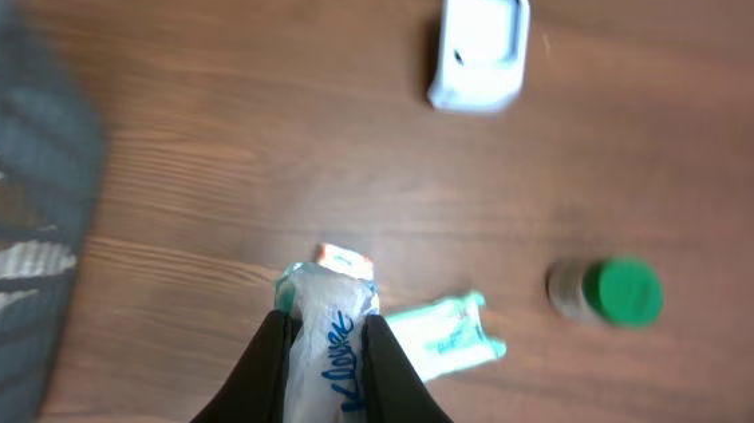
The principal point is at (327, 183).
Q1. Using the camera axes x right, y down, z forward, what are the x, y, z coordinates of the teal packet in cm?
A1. (11.3, 15.1, 44.6)

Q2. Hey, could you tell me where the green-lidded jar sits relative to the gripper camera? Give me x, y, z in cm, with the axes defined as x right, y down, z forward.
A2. (26.6, 10.2, 41.1)

